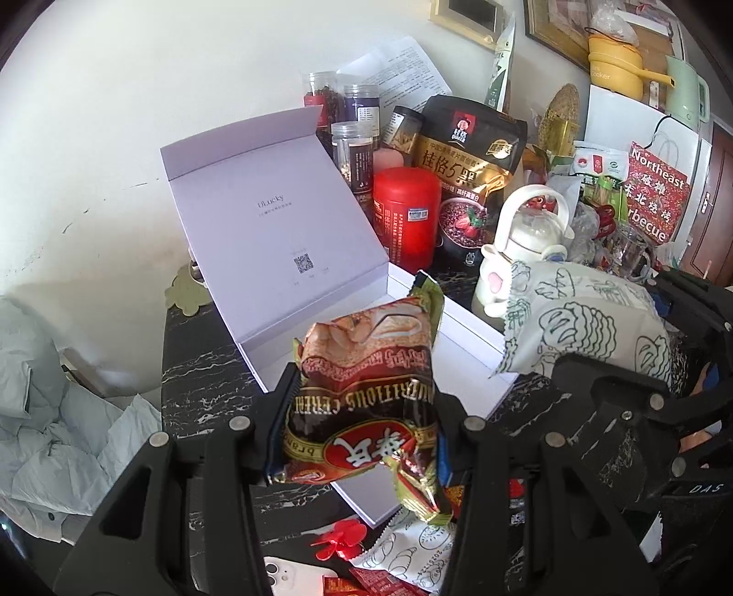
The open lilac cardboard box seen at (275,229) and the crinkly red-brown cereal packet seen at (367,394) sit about 28 centimetres from each other.
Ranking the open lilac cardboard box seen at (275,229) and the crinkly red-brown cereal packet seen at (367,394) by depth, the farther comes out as the open lilac cardboard box.
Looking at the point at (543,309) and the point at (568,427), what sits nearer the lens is the point at (543,309).
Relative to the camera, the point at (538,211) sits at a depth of 26 centimetres.
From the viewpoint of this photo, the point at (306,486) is 22 centimetres away.
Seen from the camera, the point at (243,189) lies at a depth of 31 centimetres.
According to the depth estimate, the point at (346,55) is 37 centimetres from the camera.
